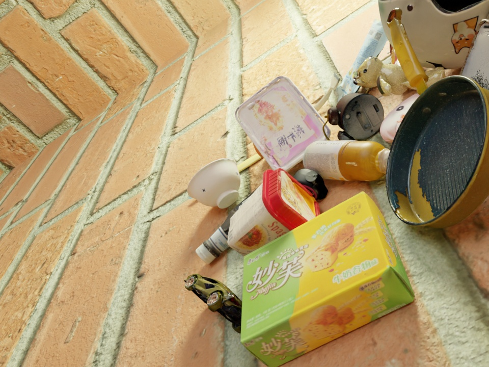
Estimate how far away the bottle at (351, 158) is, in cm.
77.5
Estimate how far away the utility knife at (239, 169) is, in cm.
106.7
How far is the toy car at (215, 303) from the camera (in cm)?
70.1
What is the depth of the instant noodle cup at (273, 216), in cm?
74.4
